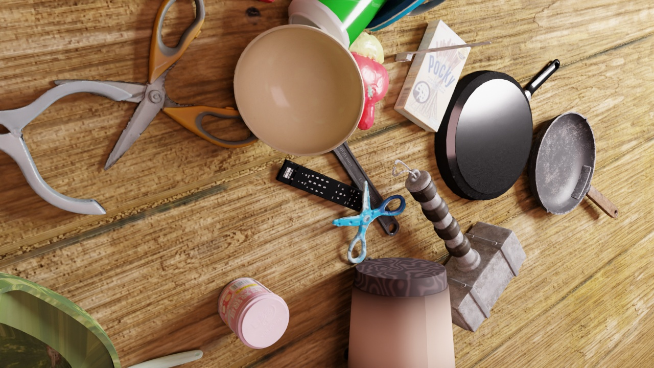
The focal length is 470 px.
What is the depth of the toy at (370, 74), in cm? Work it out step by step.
Opposite edges: (361, 32), (372, 125)
Real size across the line of sight: about 12.8 cm
Size in pixels = sqrt((372 - 361)^2 + (125 - 32)^2) = 94 px
Distance from the camera = focal length * real size / size in pixels = 470 * 12.8 / 94 = 64.0 cm
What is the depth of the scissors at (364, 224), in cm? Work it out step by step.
Opposite edges: (400, 195), (348, 260)
Real size across the line of sight: about 12.3 cm
Size in pixels = sqrt((400 - 348)^2 + (260 - 195)^2) = 83 px
Distance from the camera = focal length * real size / size in pixels = 470 * 12.3 / 83 = 69.7 cm
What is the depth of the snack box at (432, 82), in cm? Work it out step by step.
Opposite edges: (452, 30), (413, 123)
Real size across the line of sight: about 15.6 cm
Size in pixels = sqrt((452 - 413)^2 + (123 - 30)^2) = 101 px
Distance from the camera = focal length * real size / size in pixels = 470 * 15.6 / 101 = 72.6 cm
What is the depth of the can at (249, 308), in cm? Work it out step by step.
Opposite edges: (226, 284), (280, 338)
Real size across the line of sight: about 9.4 cm
Size in pixels = sqrt((280 - 226)^2 + (338 - 284)^2) = 76 px
Distance from the camera = focal length * real size / size in pixels = 470 * 9.4 / 76 = 58.1 cm
